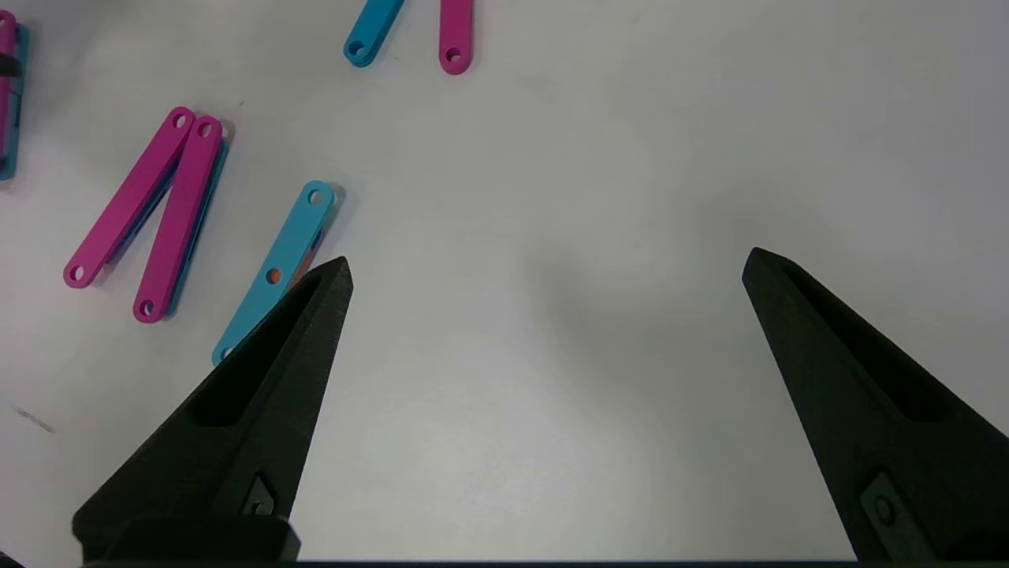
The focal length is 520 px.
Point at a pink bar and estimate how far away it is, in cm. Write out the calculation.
Pixel: (138, 188)
Opposite edges: (72, 286), (190, 111)
Apparent size = √((190 − 72)² + (286 − 111)²) = 211 px
Actual size ≈ 12.9 cm
Depth = focal length × actual size ÷ apparent size = 520 × 12.9 ÷ 211 = 31.8 cm
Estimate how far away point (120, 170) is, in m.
0.33
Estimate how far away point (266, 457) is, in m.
0.08
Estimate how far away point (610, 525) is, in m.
0.24
